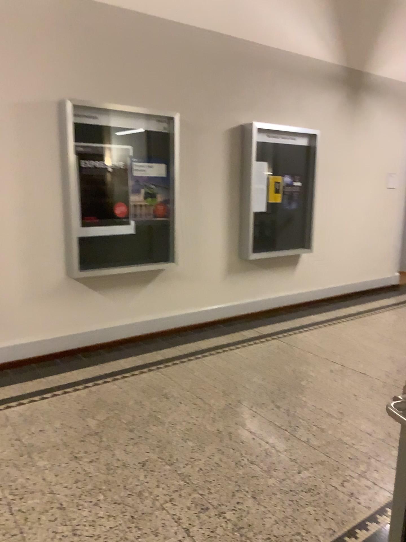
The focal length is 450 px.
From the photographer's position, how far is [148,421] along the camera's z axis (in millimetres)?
2939

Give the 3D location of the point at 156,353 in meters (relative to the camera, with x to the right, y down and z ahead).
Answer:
(-0.42, 0.81, 4.13)

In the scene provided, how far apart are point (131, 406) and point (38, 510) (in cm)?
106

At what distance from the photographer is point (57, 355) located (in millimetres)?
4047

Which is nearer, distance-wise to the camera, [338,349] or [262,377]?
[262,377]

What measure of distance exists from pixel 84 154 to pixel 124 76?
0.83 metres

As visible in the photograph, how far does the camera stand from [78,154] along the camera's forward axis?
12.6 feet

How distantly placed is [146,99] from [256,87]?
1.40 meters

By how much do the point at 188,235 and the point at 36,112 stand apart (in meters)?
1.85

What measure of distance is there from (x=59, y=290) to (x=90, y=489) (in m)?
2.08

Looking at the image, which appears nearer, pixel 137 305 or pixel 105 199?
pixel 105 199

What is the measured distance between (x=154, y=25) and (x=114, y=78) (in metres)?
0.67

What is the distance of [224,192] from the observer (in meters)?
4.95

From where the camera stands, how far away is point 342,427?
2891 mm

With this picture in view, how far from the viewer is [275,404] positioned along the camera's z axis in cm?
319

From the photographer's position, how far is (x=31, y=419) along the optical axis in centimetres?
293

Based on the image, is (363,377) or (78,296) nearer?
(363,377)

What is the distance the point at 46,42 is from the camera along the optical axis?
11.9 ft

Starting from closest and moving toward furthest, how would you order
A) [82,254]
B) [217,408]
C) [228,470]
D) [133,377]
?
[228,470], [217,408], [133,377], [82,254]

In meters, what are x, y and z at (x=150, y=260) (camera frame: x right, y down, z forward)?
(-0.51, -0.05, 4.40)

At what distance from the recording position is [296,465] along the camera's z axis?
2496 millimetres

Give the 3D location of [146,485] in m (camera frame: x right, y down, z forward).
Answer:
(-0.29, 1.13, 2.32)

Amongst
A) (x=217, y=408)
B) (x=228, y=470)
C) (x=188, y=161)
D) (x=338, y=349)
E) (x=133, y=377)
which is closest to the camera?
(x=228, y=470)
